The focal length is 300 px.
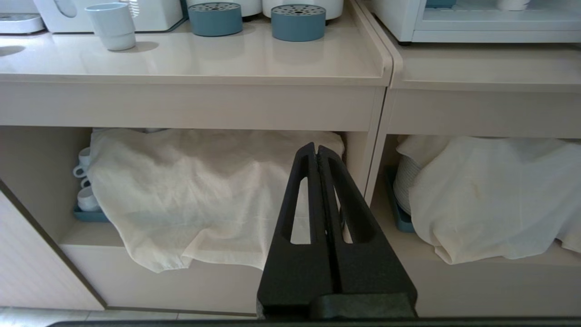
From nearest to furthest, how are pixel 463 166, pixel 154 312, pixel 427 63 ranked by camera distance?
pixel 427 63
pixel 463 166
pixel 154 312

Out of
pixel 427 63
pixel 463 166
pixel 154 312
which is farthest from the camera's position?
pixel 154 312

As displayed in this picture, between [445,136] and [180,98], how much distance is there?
57.2cm

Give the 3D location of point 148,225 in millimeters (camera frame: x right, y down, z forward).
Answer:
(-399, 168, 824)

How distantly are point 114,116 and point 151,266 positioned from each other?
47.0 centimetres

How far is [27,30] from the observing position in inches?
26.77

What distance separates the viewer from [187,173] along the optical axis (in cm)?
76.5

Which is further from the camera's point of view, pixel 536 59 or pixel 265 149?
pixel 265 149

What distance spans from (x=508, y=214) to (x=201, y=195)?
791 millimetres

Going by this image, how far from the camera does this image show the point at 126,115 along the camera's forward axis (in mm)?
538

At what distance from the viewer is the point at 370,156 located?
0.578 meters

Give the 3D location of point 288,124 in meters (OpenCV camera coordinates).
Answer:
(-0.004, -0.074, 0.533)

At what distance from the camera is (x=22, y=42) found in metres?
0.642

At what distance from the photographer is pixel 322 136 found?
78.8cm

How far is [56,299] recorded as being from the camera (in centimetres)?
100.1

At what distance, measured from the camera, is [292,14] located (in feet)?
1.987

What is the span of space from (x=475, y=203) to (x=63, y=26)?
3.530 ft

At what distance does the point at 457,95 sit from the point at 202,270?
781 millimetres

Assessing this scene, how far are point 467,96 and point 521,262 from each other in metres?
0.570

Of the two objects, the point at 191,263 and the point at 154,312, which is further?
the point at 154,312

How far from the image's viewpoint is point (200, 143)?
0.812m

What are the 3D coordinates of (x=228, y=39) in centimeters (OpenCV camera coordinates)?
(-13.3, -27.4, 63.8)
